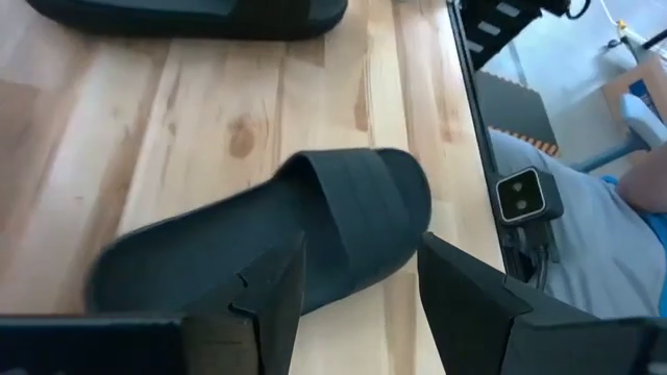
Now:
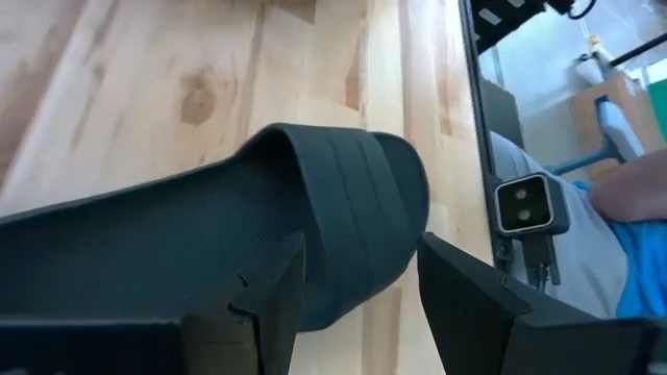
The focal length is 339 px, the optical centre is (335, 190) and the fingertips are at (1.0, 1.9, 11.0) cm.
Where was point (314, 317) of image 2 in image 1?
[333, 293]
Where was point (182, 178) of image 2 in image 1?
[233, 199]
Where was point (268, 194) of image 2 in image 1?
[299, 203]
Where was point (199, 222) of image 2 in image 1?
[252, 228]
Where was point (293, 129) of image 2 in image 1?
[312, 154]
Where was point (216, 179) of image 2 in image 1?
[259, 196]
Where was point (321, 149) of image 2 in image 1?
[335, 167]
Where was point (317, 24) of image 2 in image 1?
[327, 66]
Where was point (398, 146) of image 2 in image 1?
[400, 158]
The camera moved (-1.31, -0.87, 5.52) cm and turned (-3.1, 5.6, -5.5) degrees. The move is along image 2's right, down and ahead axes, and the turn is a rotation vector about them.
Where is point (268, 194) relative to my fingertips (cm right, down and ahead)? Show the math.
In image 1: (299, 203)
Lens distortion: small
With the camera's turn undone = (299, 203) rotated by (3.1, -5.6, 5.5) degrees = (265, 180)
Parallax in y = 180 - 194 = -14 px
Pixels from centre = 180 - 190 = -10 px
Depth = (focal length * move down - pixels from centre * move ahead) / parallax = (339 * (-0.87) - (-10) * 5.52) / (-14) = (-294.93 - (-55.2)) / (-14) = -239.73 / (-14) = 17.1 cm
Right of the camera = (x - centre x) * depth / focal length = (268 - 335) * 17.1 / 339 = -3.4 cm
Down from the camera = (y - centre y) * depth / focal length = (194 - 190) * 17.1 / 339 = 0.2 cm
From the fingertips = (right, down, depth) - fingertips = (-3.4, 0.2, 17.1) - (1.0, 1.9, 11.0) = (-4.4, -1.7, 6.1) cm
Would the fingertips close on that exact spot? no
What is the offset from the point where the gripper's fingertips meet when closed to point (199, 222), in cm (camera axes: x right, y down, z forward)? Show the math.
In image 1: (252, 228)
Lens distortion: small
With the camera's turn undone = (252, 228) rotated by (3.1, -5.6, 5.5) degrees = (214, 200)
Parallax in y = 200 - 222 = -22 px
Pixels from centre = 200 - 190 = 10 px
Depth = (focal length * move down - pixels from centre * move ahead) / parallax = (339 * (-0.87) - 10 * 5.52) / (-22) = (-294.93 - 55.2) / (-22) = -350.13 / (-22) = 15.9 cm
Right of the camera = (x - centre x) * depth / focal length = (199 - 335) * 15.9 / 339 = -6.4 cm
Down from the camera = (y - centre y) * depth / focal length = (222 - 190) * 15.9 / 339 = 1.5 cm
From the fingertips = (right, down, depth) - fingertips = (-6.4, 1.5, 15.9) - (1.0, 1.9, 11.0) = (-7.4, -0.4, 4.9) cm
Would the fingertips close on that exact spot? no
